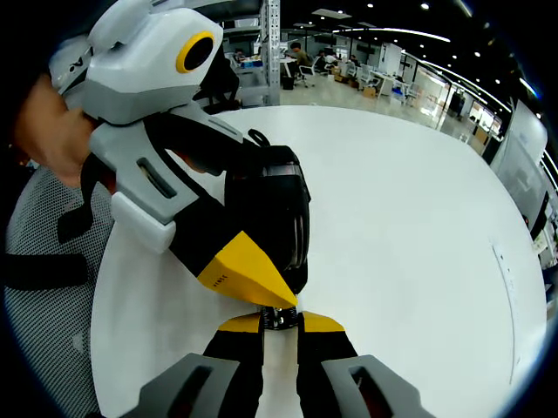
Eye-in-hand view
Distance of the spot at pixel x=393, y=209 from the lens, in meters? 0.196 m.
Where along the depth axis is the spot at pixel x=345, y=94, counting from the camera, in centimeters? 277.1 cm.
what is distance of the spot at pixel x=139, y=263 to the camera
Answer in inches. 6.0 in.
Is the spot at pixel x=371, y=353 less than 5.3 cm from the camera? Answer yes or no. No.
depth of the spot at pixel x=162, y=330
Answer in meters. 0.117 m.
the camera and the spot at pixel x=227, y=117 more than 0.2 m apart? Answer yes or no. Yes.
